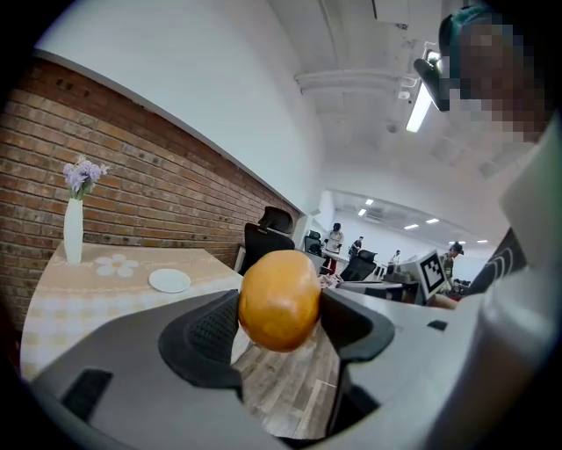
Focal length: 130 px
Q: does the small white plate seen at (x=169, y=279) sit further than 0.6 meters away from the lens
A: No.
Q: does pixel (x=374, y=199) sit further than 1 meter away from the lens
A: Yes.
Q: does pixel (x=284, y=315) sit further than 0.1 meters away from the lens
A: No.
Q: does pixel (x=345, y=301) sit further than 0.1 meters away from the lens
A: No.
